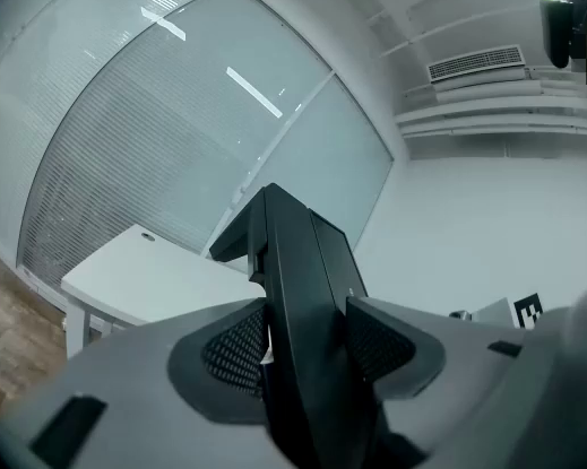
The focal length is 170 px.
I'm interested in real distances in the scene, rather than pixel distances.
**Question:** I'd like to know the distance between the spot at <234, 279> and the spot at <173, 167>. Roughly is fine.
**Answer:** Approximately 0.7 m

**Question:** Please tell me the depth of the spot at <356, 122> as seen from the camera. Roughly is fine.
**Answer:** Approximately 1.2 m

**Question:** Who's farther from the camera here, the spot at <355, 139> or the spot at <173, 167>?
**Answer:** The spot at <355, 139>

**Question:** Taking depth into account, what's the distance between the spot at <391, 95> and the spot at <356, 122>? Roughly is fine.
**Answer:** Approximately 0.8 m

